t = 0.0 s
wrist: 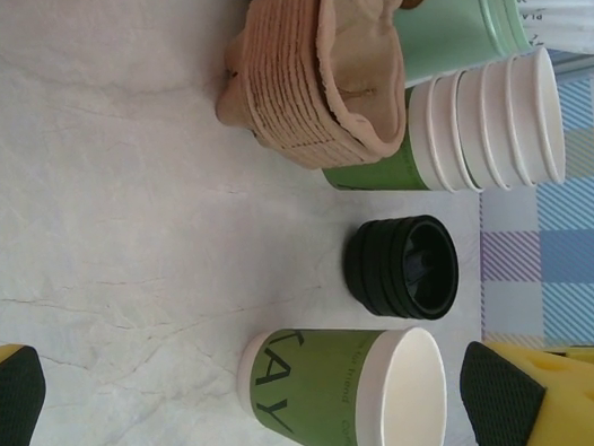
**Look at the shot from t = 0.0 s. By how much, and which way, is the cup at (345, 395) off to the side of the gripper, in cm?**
right: 5.0

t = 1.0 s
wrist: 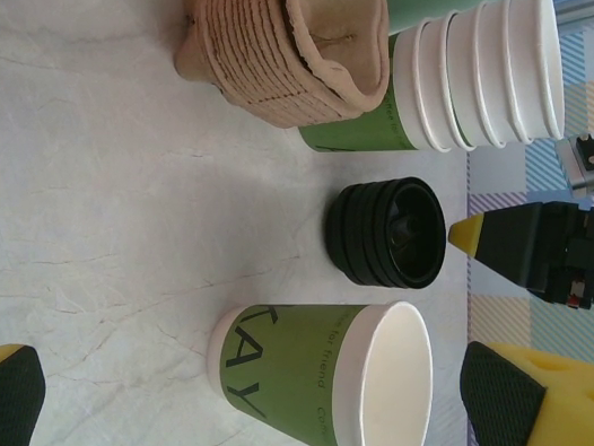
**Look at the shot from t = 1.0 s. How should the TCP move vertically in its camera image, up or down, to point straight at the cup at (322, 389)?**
down

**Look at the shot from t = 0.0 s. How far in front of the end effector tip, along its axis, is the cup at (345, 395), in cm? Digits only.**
9.4

